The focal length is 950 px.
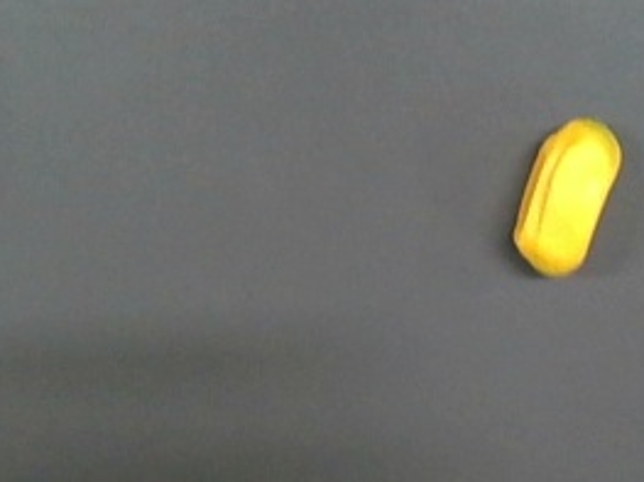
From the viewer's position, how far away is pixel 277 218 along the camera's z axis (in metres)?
0.530

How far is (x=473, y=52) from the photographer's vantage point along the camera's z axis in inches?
19.76

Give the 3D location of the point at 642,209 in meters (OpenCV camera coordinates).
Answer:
(0.176, -0.018, 0.506)

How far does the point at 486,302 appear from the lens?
0.525 meters

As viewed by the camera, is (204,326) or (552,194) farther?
(204,326)

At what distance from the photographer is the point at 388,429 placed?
0.545m

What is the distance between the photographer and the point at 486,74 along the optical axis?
503 millimetres

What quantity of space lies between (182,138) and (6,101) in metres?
0.096

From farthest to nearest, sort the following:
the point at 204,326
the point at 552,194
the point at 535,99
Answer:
the point at 204,326
the point at 535,99
the point at 552,194

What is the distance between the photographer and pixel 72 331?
555 mm

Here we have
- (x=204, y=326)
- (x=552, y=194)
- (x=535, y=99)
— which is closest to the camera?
(x=552, y=194)

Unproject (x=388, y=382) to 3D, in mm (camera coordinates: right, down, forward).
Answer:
(39, 82, 539)

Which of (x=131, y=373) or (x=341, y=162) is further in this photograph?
(x=131, y=373)

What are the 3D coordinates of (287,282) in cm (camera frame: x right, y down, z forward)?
(-1.8, 2.4, 53.5)

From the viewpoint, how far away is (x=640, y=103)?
496 millimetres

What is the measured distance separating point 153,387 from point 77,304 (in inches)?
2.49

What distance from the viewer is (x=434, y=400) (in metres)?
0.538

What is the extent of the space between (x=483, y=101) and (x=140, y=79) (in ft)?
0.599

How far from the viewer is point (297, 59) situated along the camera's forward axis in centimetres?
51.3

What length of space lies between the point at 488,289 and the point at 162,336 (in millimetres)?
187

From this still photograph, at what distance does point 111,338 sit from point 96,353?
0.042 feet

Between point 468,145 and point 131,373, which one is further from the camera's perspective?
point 131,373

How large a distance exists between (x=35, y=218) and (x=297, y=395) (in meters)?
0.175
